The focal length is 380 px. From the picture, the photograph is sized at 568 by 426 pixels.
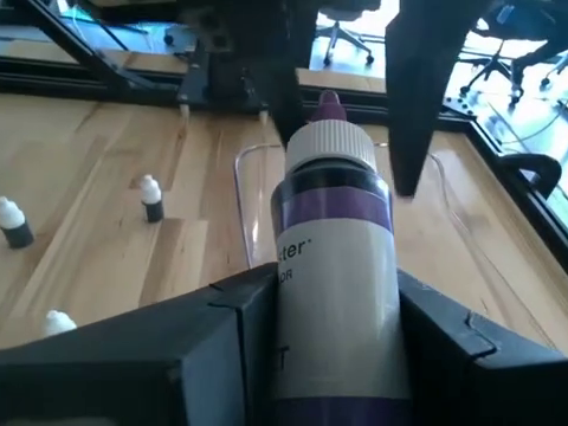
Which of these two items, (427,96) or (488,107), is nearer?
(427,96)

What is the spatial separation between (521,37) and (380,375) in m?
3.052

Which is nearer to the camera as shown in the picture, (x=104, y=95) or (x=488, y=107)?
(x=104, y=95)

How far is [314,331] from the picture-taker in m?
0.078

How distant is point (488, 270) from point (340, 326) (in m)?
0.353

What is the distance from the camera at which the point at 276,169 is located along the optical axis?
457 millimetres

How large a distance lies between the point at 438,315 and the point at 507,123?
2.923 m

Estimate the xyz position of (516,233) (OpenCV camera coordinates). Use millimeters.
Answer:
(258, 23, 416)

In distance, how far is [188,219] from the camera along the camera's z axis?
38.1cm

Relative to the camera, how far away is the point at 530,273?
374 mm

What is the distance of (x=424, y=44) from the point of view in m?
0.126

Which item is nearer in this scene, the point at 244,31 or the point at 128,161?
the point at 244,31

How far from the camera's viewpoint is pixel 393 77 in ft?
0.462

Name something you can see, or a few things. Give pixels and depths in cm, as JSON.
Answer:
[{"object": "purple-banded food coloring bottle", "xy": [333, 225], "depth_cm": 8.8}]

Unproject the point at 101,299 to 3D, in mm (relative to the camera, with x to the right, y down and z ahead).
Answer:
(-143, 68, 305)

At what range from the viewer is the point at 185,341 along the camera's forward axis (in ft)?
0.160

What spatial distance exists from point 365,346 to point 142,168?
1.320ft

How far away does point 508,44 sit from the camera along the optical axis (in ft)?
9.465
